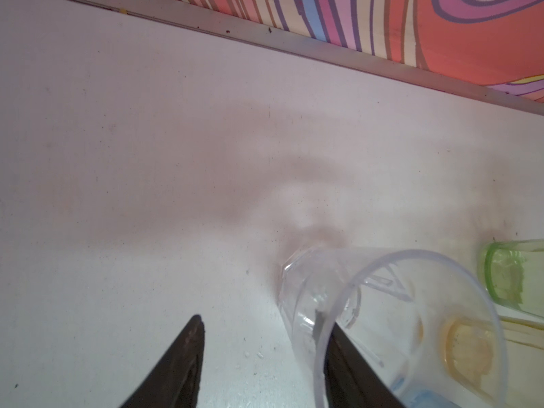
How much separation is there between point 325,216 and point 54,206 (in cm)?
18.3

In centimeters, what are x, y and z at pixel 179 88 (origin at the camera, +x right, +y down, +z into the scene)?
(-6.8, -7.8, 16.1)

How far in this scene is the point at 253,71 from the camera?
183 mm

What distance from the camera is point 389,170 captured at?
220mm

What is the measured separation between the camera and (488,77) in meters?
0.295

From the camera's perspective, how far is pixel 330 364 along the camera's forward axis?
7.0cm

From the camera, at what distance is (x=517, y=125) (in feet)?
0.976

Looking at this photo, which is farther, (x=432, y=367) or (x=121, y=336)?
(x=432, y=367)

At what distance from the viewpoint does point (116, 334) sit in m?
0.134

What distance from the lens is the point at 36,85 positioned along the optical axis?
132 mm

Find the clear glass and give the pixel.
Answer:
(391, 282)

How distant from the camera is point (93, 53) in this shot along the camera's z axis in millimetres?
145

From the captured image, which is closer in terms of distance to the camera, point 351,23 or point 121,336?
point 121,336

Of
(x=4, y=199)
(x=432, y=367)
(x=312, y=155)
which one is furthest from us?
(x=432, y=367)

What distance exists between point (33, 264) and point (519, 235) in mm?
442

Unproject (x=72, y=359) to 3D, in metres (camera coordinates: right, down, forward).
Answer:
(-0.114, 0.083, 0.125)

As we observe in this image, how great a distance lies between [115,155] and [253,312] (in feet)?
0.447

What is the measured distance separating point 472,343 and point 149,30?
0.353 metres
